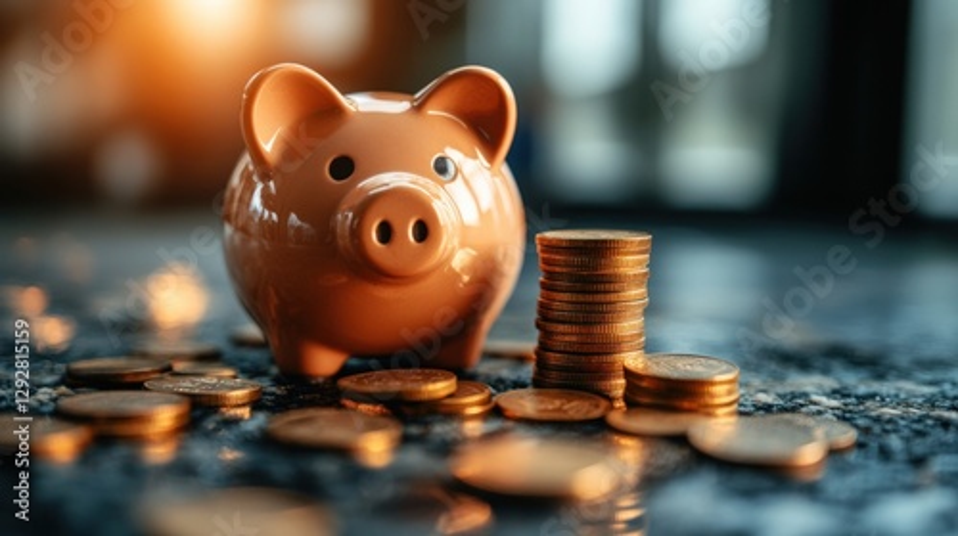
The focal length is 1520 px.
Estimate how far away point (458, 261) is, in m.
0.280
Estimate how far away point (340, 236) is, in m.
0.273
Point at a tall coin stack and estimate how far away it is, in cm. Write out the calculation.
Pixel: (591, 309)
Edges: (581, 389), (600, 230)
Apparent size = √((600 - 581)² + (389 - 230)²) = 160 px
Actual size ≈ 2.9 cm
Depth = focal length × actual size / apparent size = 1520 × 2.9 / 160 = 27.6 cm
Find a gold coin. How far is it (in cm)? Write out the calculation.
Pixel: (537, 468)
Edges: (451, 462), (619, 473)
Apparent size = √((619 - 451)² + (473 - 462)²) = 168 px
Actual size ≈ 2.6 cm
Depth = focal length × actual size / apparent size = 1520 × 2.6 / 168 = 23.5 cm
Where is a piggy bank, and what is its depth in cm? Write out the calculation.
Pixel: (372, 219)
Edges: (276, 360), (483, 69)
Apparent size = √((483 - 276)² + (360 - 69)²) = 357 px
Actual size ≈ 6.6 cm
Depth = focal length × actual size / apparent size = 1520 × 6.6 / 357 = 28.1 cm
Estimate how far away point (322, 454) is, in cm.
24.2
